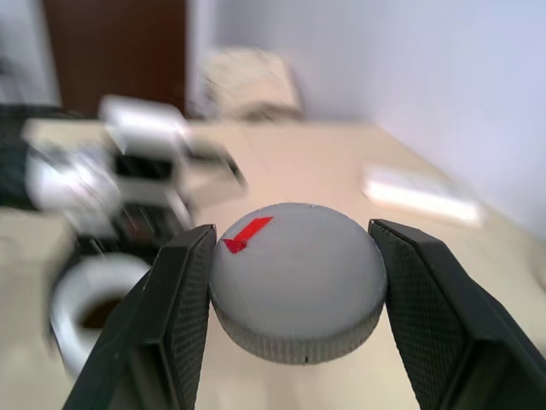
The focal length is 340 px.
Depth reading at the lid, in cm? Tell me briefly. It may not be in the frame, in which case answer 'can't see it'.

Roughly 8.5 centimetres from the viewpoint.

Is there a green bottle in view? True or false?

False

